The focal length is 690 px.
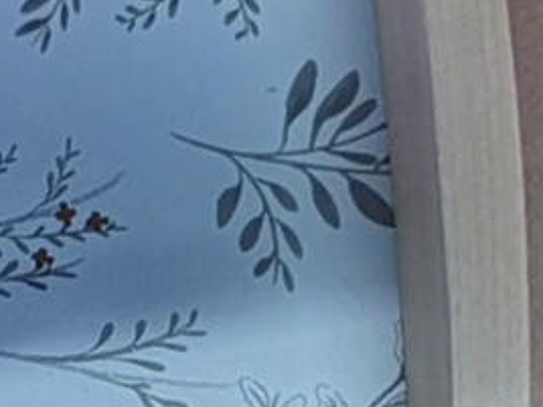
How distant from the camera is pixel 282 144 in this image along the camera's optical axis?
14.2 cm

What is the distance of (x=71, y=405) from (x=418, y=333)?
7.4 centimetres

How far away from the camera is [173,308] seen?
0.140 metres

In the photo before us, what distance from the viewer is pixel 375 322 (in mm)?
149

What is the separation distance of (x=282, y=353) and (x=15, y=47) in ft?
0.277

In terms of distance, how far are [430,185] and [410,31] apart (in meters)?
0.030

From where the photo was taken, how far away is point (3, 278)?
0.435ft

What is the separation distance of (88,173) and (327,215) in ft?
0.164

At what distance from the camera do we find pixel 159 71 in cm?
13.6

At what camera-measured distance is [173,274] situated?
13.9cm

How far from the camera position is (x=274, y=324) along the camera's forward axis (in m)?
0.144

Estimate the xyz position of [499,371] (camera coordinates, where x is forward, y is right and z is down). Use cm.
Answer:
(12.7, 4.4, 3.3)

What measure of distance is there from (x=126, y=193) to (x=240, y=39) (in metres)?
0.039

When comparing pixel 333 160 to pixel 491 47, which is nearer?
pixel 491 47

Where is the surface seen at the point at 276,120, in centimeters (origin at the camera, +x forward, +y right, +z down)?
(14.1, 0.1, -1.7)

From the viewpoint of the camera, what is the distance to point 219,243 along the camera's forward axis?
5.54 inches

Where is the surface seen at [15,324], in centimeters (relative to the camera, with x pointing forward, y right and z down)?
(13.4, -5.3, 2.5)

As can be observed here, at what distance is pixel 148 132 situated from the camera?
13.6 centimetres

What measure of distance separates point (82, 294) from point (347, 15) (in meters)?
0.080
